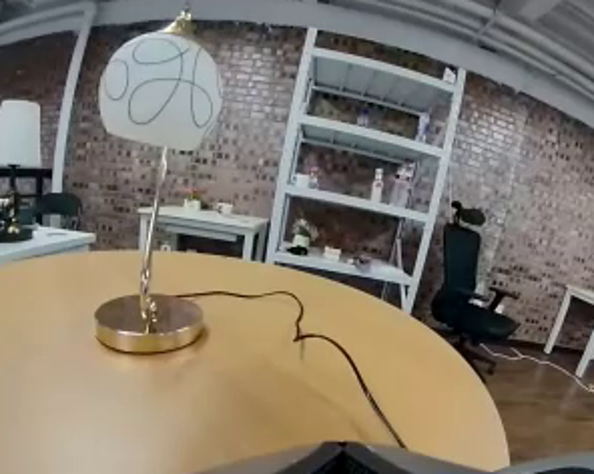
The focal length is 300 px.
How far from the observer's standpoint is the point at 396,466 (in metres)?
0.07

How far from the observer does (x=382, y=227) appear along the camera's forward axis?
244.4cm

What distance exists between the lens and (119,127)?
0.29 metres

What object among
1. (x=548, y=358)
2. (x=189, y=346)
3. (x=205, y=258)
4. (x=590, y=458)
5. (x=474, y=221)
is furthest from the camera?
(x=548, y=358)

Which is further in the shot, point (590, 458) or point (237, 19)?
point (237, 19)

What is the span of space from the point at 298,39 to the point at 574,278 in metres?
3.43

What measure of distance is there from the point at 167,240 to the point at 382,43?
238.4 centimetres

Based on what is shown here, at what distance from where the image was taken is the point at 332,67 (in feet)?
6.25

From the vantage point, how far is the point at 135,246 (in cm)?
265.6

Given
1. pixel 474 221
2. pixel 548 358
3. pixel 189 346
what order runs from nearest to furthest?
pixel 189 346
pixel 474 221
pixel 548 358

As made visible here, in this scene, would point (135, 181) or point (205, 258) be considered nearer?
point (205, 258)

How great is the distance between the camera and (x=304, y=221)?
240.0 cm

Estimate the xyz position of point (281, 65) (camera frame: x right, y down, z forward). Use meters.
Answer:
(-0.146, -1.410, 2.409)

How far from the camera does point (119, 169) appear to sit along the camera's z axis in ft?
8.57

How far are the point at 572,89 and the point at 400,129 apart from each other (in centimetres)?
182.3

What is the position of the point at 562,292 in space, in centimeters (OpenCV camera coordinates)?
(266.4, 46.0, 232.9)

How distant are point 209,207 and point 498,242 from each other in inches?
100.19

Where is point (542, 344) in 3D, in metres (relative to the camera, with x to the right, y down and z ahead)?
(2.550, 1.041, 2.393)

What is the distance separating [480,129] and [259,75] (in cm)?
188.2

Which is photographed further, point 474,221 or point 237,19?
point 237,19

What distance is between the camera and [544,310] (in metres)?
2.37

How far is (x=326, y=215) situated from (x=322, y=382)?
85.92 inches

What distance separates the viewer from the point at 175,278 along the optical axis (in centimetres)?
67.3
